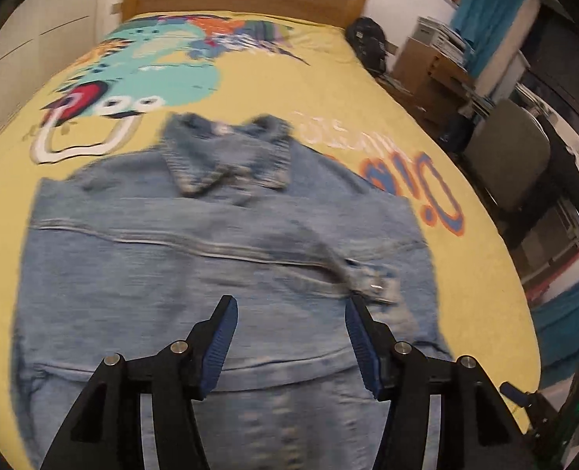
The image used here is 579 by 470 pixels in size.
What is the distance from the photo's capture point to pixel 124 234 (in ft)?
0.620

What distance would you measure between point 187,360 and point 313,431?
15.3 centimetres

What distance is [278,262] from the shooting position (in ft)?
0.728

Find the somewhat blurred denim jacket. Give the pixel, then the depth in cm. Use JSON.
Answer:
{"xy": [226, 256], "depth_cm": 21.2}

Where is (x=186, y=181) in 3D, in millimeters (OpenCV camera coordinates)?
(-108, -57, 233)

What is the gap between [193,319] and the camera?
0.178m

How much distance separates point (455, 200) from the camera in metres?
0.427

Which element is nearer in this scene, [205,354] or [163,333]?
[205,354]

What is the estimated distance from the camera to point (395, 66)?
4.508ft

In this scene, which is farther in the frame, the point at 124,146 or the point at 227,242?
the point at 124,146

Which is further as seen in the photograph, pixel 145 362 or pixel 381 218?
pixel 381 218

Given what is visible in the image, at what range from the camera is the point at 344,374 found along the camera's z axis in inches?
7.21

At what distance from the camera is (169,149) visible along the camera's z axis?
25.0cm

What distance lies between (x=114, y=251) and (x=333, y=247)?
8.66 inches

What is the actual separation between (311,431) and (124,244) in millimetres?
230

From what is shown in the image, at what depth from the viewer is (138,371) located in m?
0.060

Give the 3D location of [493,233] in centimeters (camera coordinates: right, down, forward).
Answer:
(48.6, -0.5, 41.9)

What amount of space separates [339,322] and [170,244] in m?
0.170
